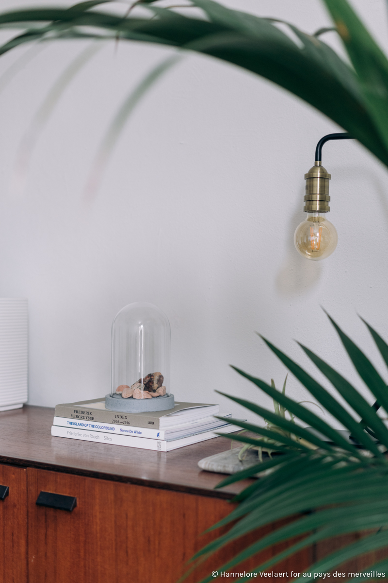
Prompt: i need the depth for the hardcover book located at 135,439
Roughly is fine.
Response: 119 centimetres.

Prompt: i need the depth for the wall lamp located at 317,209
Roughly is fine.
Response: 119 centimetres.

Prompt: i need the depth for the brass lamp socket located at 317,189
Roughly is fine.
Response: 119 centimetres.

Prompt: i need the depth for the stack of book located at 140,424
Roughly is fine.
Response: 119 centimetres.

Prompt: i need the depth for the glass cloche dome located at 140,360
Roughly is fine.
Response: 138 centimetres.

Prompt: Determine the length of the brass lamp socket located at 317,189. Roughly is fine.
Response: 8 centimetres.

